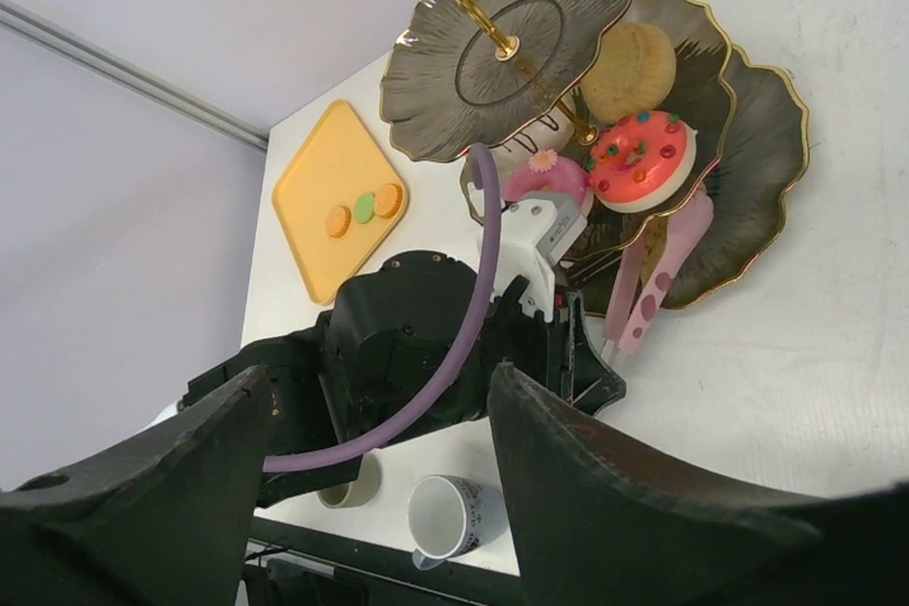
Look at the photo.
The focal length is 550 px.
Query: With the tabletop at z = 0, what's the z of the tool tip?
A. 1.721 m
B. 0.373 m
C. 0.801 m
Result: B. 0.373 m
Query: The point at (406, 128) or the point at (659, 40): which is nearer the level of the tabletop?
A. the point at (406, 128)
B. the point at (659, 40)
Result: B. the point at (659, 40)
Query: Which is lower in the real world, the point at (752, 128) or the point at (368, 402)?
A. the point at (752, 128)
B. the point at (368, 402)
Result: A. the point at (752, 128)
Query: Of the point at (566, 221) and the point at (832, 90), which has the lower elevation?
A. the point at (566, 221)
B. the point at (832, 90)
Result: B. the point at (832, 90)
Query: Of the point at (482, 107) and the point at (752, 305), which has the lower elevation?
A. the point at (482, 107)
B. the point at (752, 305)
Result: B. the point at (752, 305)
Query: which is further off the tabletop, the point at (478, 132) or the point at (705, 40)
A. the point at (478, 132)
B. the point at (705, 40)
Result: A. the point at (478, 132)
